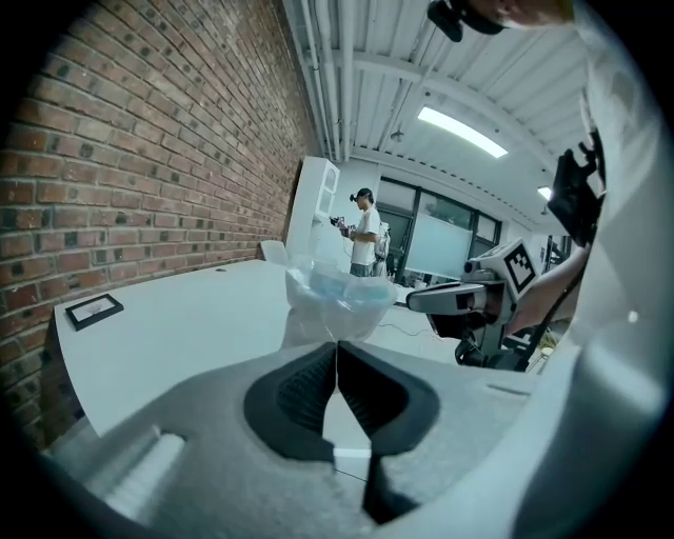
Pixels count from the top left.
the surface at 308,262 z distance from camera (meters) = 0.14
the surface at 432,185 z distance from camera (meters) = 2.96
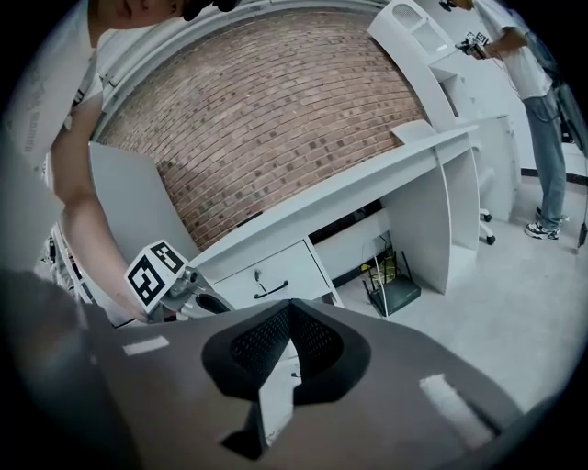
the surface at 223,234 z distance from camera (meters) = 0.88
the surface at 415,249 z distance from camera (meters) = 0.59
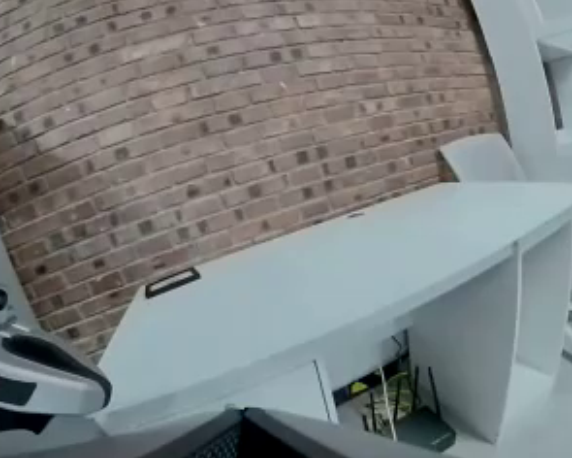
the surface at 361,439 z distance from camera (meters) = 0.07
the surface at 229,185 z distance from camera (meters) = 0.91
